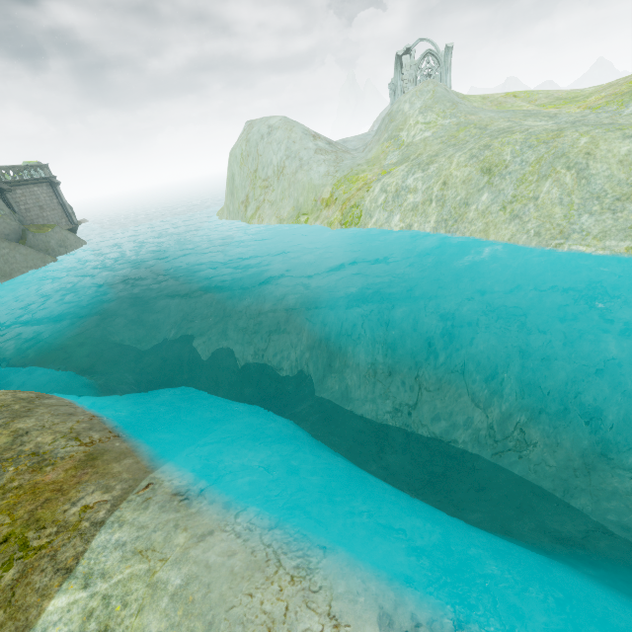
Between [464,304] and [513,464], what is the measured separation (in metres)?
6.16

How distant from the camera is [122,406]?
9.21 m

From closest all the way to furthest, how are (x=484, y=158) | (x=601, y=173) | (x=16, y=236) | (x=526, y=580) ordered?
(x=526, y=580)
(x=601, y=173)
(x=484, y=158)
(x=16, y=236)

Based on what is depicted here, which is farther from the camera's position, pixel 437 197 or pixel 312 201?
pixel 312 201

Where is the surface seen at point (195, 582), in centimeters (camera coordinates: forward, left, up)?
(417, 160, -351)

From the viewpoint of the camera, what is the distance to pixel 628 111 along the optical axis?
16.8 m

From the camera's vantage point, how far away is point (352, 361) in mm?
15594

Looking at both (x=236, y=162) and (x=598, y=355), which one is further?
(x=236, y=162)

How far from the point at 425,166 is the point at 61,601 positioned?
70.8 ft

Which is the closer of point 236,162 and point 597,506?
point 597,506

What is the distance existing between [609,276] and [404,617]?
12304 mm

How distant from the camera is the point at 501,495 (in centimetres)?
1002

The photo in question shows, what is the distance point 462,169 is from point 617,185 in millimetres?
6583

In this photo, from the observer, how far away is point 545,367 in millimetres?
10625

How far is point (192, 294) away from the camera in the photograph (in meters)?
29.4

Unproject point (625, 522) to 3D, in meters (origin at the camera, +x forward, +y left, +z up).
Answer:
(8.05, -7.89, -5.27)

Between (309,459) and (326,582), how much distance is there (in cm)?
295

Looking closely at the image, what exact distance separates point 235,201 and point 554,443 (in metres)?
31.7

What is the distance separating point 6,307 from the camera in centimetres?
2553

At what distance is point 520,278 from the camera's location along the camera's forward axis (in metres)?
12.6

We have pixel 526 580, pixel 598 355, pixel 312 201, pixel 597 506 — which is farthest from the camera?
pixel 312 201

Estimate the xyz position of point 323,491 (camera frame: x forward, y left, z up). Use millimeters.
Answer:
(5984, -140, -3319)

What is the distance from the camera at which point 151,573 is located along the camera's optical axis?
4.31m
